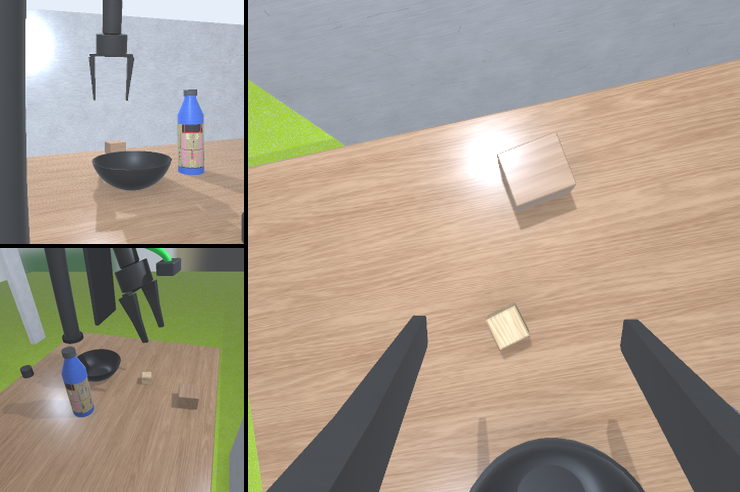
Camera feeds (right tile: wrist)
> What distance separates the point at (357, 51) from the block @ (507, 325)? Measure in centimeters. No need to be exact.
38 centimeters
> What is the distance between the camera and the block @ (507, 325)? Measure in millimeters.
277 millimeters
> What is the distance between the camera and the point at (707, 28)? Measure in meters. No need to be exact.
0.50 meters
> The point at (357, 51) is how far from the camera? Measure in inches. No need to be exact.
16 inches
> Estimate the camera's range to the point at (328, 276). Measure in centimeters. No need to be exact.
32 centimeters
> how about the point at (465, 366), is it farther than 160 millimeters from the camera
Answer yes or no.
yes
